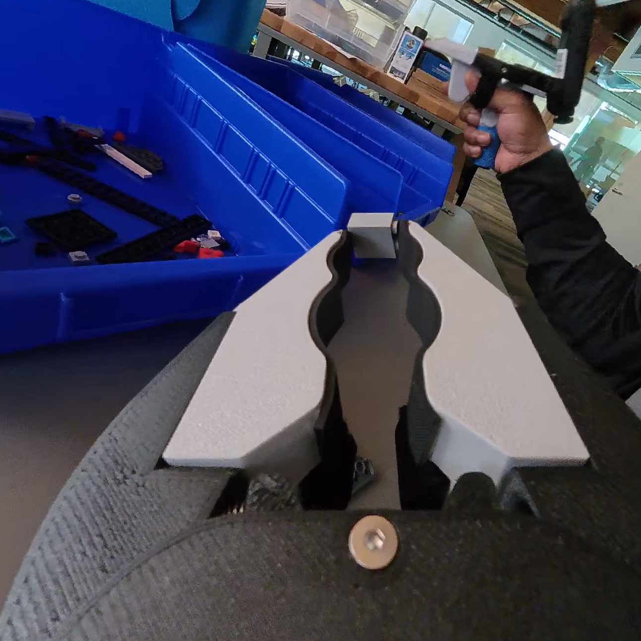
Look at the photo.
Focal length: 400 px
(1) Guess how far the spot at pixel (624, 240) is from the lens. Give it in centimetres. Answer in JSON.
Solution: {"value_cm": 386.6}
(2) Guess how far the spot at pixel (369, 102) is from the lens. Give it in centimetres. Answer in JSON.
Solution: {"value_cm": 68.9}
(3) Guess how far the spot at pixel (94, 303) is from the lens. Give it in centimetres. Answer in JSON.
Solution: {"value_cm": 17.8}
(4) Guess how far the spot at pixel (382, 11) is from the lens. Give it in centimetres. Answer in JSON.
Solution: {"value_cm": 131.3}
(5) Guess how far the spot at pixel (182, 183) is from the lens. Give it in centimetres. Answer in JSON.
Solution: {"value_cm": 35.8}
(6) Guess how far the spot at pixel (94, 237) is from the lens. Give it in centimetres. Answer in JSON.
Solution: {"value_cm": 26.3}
